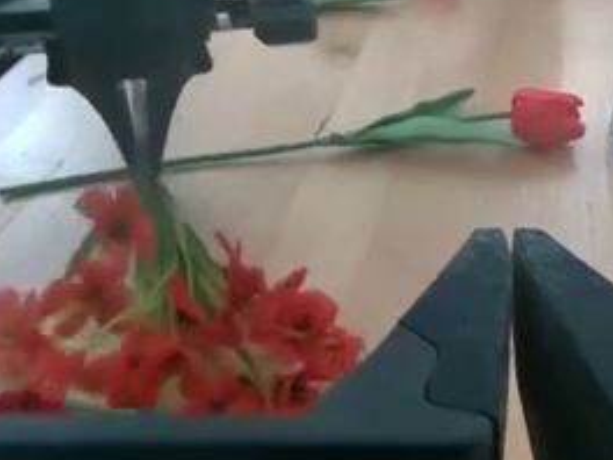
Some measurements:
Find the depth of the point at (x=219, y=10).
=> 15.2 inches
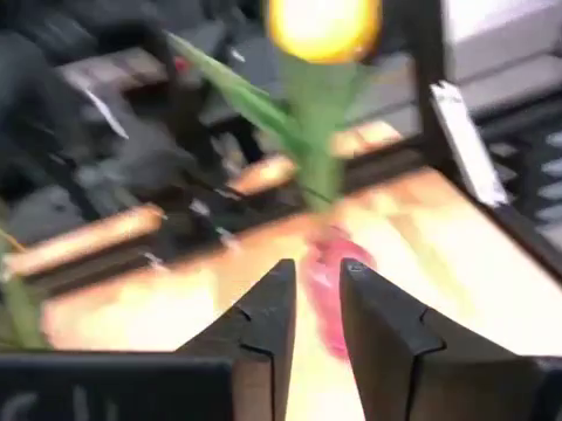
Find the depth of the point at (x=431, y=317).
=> 2.8 inches
